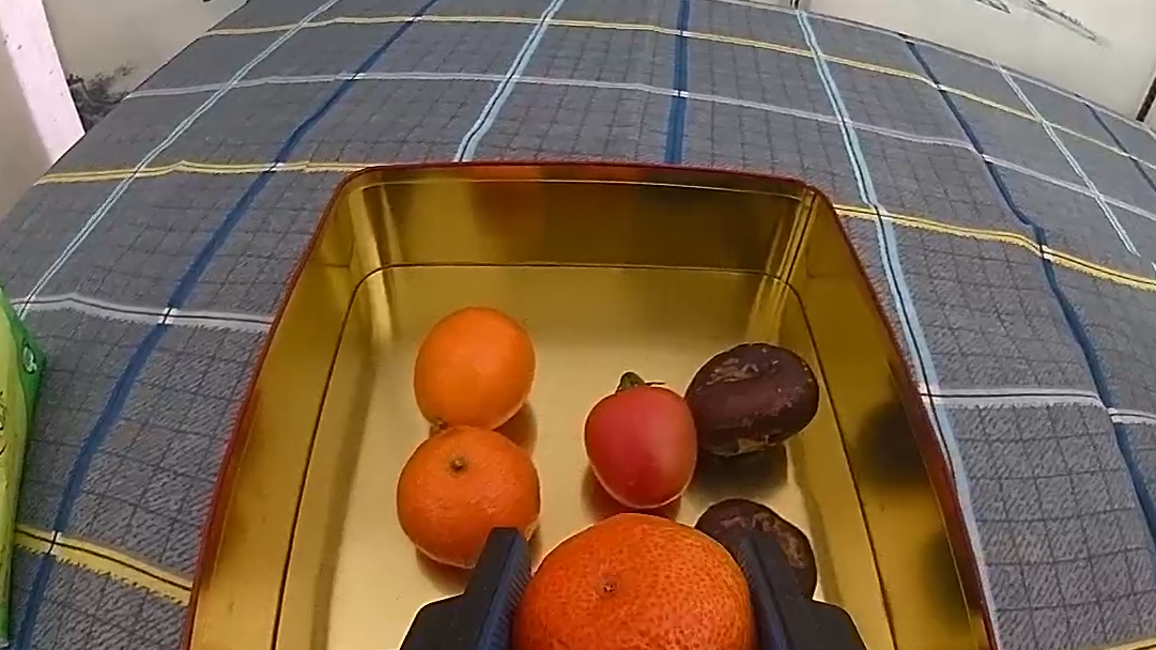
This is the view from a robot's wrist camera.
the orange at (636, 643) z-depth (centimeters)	9
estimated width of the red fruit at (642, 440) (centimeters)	3
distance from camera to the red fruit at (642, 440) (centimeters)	18
